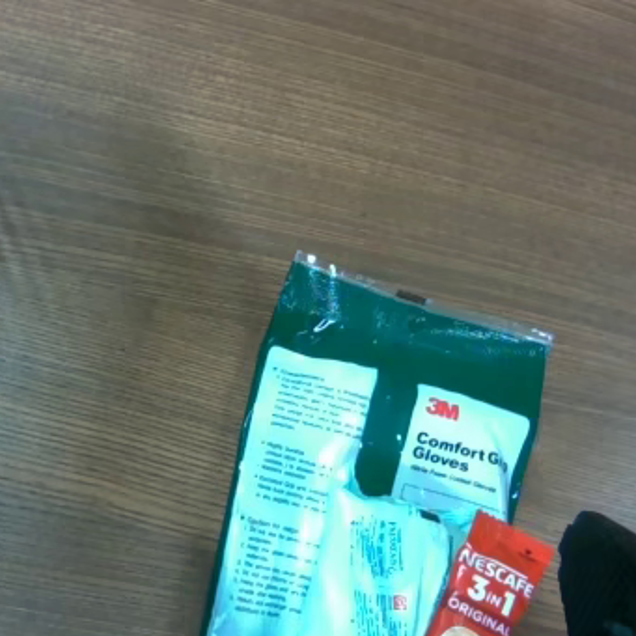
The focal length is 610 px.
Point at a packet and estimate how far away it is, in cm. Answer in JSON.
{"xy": [502, 560], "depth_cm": 23.2}
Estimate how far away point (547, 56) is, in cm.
35.7
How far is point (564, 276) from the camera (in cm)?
32.7
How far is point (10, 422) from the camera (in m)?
0.271
